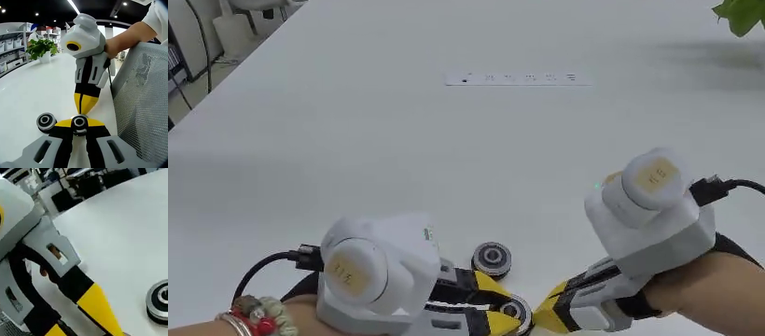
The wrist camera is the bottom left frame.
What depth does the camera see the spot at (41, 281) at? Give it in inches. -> It's about 11 inches away.
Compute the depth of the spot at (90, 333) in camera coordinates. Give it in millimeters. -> Estimated at 156 millimeters.
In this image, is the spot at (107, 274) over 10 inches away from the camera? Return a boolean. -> False
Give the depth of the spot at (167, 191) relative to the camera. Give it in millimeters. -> About 363 millimeters from the camera.
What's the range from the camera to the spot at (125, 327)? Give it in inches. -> Its depth is about 6 inches.
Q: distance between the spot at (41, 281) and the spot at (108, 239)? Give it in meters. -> Somewhere around 0.13 meters.
